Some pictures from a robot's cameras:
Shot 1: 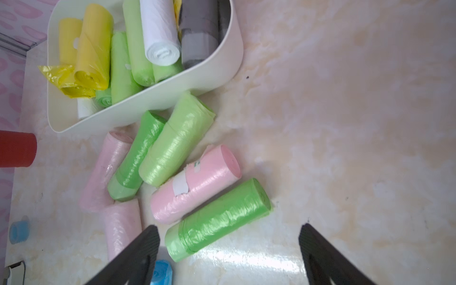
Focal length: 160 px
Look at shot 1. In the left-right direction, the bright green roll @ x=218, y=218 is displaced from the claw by 0.01 m left.
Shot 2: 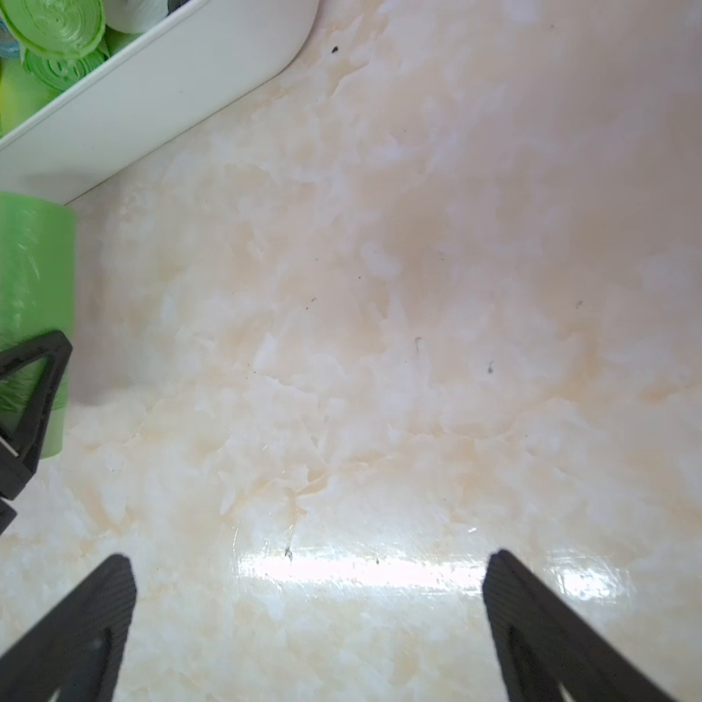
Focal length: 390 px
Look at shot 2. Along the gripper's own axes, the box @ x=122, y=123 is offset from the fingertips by 0.11 m left, 0.10 m up and 0.20 m forward.
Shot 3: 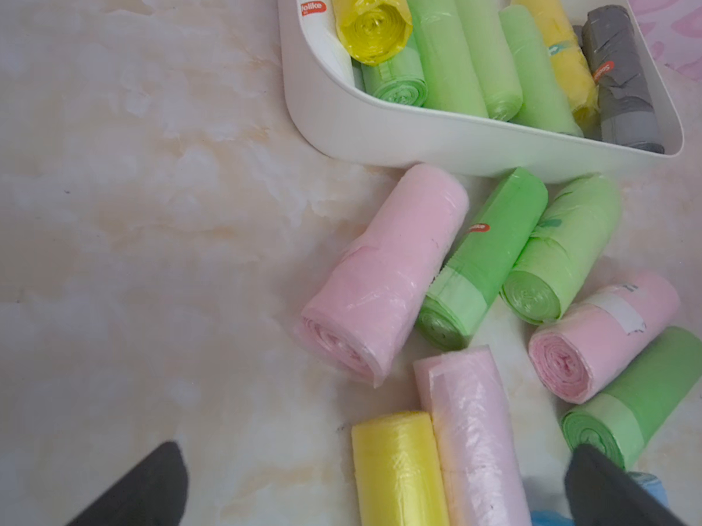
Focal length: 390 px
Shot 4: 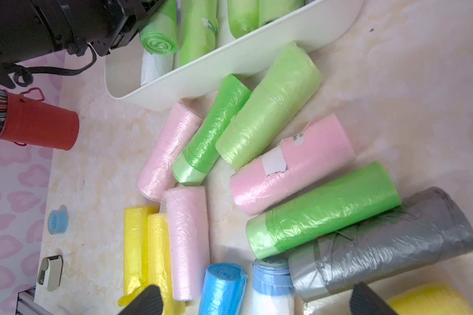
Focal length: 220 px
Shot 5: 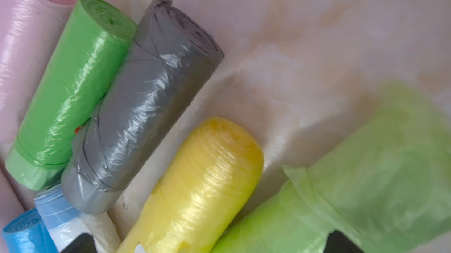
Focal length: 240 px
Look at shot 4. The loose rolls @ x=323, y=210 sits 0.13 m from the gripper's fingertips.
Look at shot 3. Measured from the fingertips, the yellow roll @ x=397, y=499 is 0.10 m away.
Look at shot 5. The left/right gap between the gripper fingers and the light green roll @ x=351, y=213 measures 0.06 m right.
